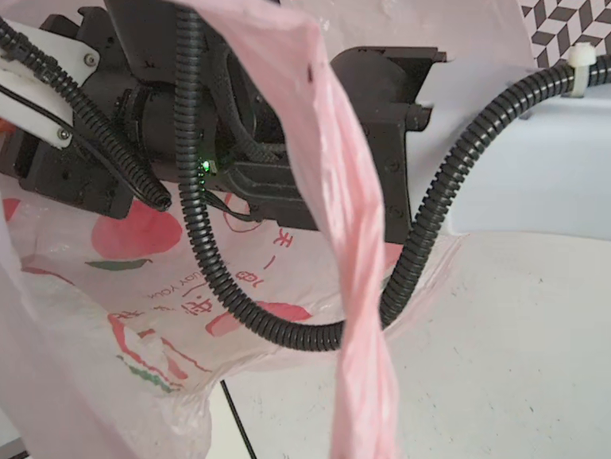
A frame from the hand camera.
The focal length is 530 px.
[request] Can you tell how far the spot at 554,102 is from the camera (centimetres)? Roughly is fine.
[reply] About 17 centimetres from the camera.
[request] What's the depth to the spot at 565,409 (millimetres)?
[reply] Roughly 471 millimetres from the viewpoint.
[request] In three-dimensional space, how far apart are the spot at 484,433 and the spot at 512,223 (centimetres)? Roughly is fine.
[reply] I get 29 centimetres.
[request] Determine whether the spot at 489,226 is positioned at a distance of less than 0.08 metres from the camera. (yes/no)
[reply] no
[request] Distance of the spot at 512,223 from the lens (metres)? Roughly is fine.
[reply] I'd say 0.19 metres.
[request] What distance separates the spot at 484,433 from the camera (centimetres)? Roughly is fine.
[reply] The spot at 484,433 sits about 42 centimetres away.
